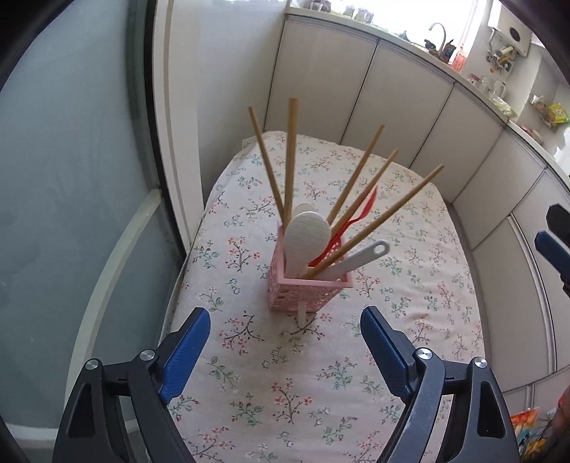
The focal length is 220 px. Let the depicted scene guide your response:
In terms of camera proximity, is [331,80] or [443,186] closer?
[331,80]

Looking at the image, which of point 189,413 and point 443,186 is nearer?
point 189,413

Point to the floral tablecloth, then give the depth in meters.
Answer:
[249,374], 0.234 meters

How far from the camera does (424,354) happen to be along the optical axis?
0.066 metres

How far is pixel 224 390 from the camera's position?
216mm

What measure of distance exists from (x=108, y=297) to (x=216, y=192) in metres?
0.293

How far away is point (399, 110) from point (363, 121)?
0.197 m

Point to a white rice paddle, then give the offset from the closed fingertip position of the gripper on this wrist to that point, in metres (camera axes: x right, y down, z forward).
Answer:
(306,238), offset (0.020, -0.046, 0.087)

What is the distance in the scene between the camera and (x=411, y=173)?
59.0cm

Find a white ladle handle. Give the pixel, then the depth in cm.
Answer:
(359,256), 20.1 cm

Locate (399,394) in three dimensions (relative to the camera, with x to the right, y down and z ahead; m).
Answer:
(0.041, 0.053, 0.060)

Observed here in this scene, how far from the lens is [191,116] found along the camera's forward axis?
192 mm

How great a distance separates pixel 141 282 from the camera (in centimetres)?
21.0

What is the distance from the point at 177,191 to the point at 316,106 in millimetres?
938

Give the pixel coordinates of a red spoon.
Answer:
[356,220]

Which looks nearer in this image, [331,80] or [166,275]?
[166,275]

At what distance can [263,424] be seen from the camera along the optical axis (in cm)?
20.0

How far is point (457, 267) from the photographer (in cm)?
41.5

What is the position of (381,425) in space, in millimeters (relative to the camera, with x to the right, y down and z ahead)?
(135, 247, 215)

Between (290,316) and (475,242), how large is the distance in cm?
114.7

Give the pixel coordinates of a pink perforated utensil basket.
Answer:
(306, 290)

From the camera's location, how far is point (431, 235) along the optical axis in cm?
45.9
